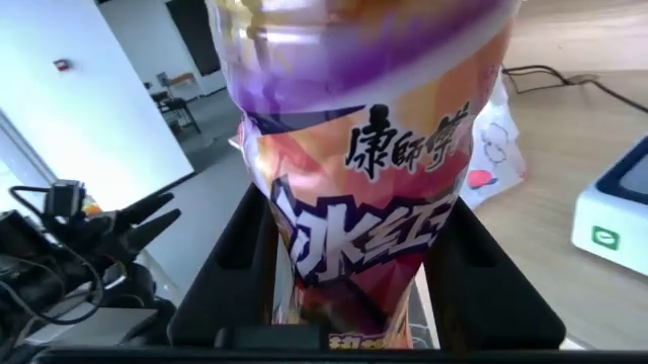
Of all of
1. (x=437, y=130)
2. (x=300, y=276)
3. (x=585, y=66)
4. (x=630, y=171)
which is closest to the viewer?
(x=437, y=130)

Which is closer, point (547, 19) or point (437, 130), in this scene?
point (437, 130)

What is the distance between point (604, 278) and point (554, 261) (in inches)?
1.37

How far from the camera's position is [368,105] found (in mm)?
59

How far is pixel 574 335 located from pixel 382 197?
0.248 meters

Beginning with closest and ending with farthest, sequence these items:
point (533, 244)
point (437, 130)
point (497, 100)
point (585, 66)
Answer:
point (437, 130) < point (533, 244) < point (497, 100) < point (585, 66)

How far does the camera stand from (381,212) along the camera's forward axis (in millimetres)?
73

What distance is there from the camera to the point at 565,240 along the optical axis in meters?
0.293

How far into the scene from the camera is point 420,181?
0.071 m

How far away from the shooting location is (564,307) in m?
0.245

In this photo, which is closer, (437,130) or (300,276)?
(437,130)

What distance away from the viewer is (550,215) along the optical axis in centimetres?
32.2

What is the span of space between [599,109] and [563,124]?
50 mm

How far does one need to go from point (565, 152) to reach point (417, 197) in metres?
0.423

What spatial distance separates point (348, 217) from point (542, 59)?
0.688 m

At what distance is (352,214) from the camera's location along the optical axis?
7.3 cm

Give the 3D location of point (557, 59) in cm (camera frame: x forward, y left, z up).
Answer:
(57.0, -40.8, 21.7)

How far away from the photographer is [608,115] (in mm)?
424

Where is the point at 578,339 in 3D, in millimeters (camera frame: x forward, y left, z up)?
(225, -175, -107)

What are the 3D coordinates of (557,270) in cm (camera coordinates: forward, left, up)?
(27.2, -19.4, -7.3)

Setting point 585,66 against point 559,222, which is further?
point 585,66

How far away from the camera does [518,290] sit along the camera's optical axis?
0.075 metres

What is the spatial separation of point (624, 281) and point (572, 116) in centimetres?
29.2
